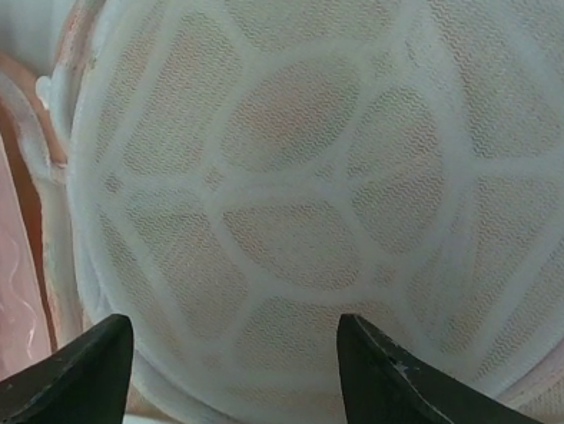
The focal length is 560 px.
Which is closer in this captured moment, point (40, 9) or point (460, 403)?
point (460, 403)

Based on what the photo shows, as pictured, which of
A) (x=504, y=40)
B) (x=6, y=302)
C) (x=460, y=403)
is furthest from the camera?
(x=6, y=302)

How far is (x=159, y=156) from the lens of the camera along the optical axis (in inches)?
6.31

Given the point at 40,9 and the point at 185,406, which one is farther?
the point at 40,9

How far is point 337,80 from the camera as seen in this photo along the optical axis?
157 mm

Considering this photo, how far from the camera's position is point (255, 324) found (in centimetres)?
15.6

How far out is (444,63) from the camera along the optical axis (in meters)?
0.151

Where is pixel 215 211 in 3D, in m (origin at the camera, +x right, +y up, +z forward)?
(-0.019, 0.000, 0.159)

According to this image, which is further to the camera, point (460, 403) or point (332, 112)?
point (332, 112)

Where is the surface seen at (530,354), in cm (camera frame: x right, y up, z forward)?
(6.2, -3.6, 14.1)

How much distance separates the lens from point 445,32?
15.0 cm

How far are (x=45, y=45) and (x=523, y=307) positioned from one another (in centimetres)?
16.2

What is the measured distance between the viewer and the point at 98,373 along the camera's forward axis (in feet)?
0.356

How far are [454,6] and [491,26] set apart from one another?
0.011 metres

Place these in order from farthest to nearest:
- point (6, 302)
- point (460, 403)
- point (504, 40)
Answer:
1. point (6, 302)
2. point (504, 40)
3. point (460, 403)

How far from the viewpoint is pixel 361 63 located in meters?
0.155

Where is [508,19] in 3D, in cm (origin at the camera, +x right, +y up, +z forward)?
(5.6, 4.8, 14.6)

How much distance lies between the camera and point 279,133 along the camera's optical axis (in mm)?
159

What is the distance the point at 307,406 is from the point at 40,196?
0.100 m

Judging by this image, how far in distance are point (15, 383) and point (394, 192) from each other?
0.103m

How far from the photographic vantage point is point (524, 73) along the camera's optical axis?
0.145 m

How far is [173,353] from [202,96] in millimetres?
73

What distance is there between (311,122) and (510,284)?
67 mm
